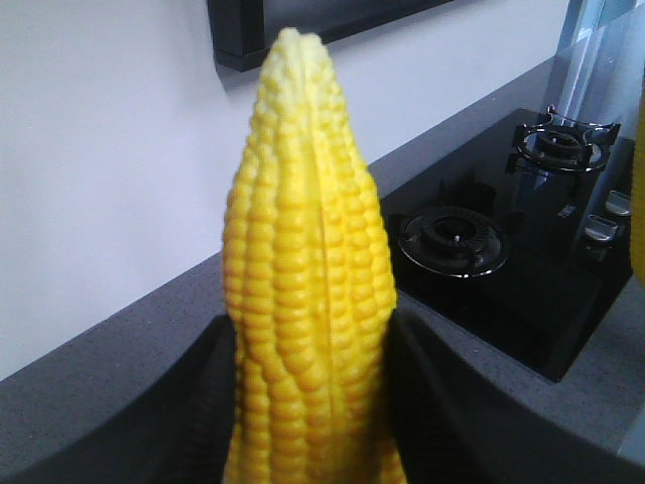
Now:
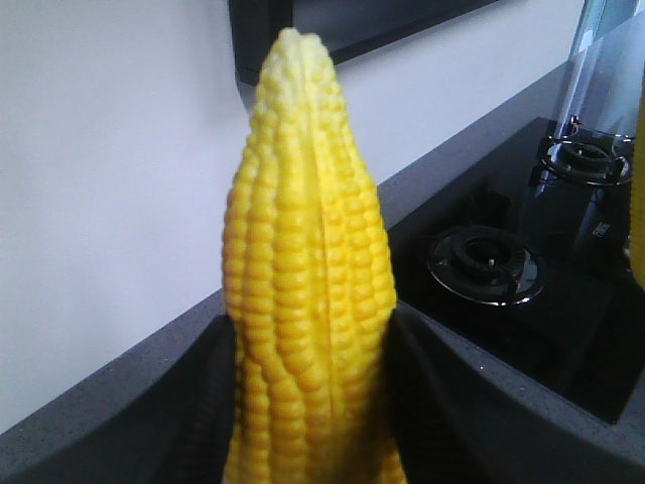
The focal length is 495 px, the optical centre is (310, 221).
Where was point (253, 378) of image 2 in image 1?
moved
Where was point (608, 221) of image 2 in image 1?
[575, 203]
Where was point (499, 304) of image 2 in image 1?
[462, 276]
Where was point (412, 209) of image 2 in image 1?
[389, 191]
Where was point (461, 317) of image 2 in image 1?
[425, 287]
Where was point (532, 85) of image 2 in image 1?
[518, 78]
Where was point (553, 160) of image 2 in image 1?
[529, 148]
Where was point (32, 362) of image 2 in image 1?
[25, 318]
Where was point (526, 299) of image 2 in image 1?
[489, 272]
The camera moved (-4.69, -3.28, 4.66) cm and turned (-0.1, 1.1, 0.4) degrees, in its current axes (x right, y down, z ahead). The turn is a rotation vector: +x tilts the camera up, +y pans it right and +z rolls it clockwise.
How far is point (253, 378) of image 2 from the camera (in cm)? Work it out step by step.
In image 1: it moved, so can't triangulate
Depth ≈ 10.6 cm
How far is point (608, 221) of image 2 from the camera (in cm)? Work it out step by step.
In image 1: (575, 203)
Lens distortion: small
With the camera's turn undone = (575, 203) rotated by (0.1, -1.1, -0.4) degrees = (563, 201)
Parallax in x = 563 - 608 = -45 px
Pixels from centre = 563 - 310 = 253 px
Depth = (focal length · move right - pixels from centre · move ahead) / parallax = (495 · (-4.69) - 253 · 4.66) / (-45) = (-2321.55 - 1178.98) / (-45) = -3500.53 / (-45) = 77.8 cm
